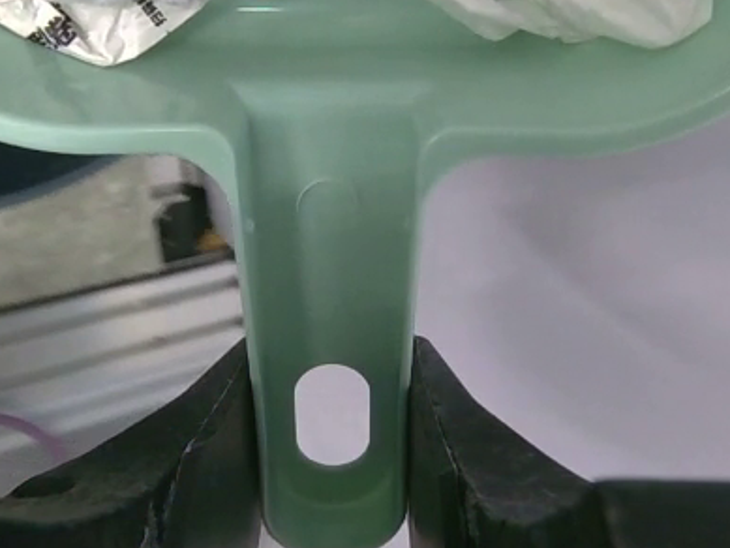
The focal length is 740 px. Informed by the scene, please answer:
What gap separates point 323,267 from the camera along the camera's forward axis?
0.363 feet

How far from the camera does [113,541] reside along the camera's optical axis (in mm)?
65

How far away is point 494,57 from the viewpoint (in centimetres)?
11.9

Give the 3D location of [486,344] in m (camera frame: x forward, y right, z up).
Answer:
(0.273, 0.045, -0.026)

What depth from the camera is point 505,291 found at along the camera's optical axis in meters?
0.258

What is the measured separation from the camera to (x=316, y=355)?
0.385 feet

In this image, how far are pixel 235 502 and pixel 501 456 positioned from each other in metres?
0.051

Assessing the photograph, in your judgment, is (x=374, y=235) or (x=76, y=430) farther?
(x=76, y=430)

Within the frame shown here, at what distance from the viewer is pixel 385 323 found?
0.115 metres

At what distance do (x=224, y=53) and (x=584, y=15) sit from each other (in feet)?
0.187

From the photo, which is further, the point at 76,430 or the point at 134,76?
the point at 76,430

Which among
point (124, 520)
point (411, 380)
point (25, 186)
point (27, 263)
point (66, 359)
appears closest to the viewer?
point (124, 520)

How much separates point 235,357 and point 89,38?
0.187 feet

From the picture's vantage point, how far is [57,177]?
18.8cm

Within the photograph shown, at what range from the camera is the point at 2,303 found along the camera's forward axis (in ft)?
1.405

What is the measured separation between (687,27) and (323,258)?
0.227ft

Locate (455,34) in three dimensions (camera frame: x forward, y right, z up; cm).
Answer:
(12.0, 1.5, 3.9)

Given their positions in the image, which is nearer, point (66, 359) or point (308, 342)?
point (308, 342)

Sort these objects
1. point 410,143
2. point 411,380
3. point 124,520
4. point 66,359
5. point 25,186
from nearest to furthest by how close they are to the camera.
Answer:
1. point 124,520
2. point 410,143
3. point 411,380
4. point 25,186
5. point 66,359

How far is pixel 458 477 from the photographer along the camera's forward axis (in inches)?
3.18

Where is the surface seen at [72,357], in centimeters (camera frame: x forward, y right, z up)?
(46.1, -18.3, -5.2)

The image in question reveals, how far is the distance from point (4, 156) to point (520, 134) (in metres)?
0.149

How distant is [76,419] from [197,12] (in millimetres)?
416
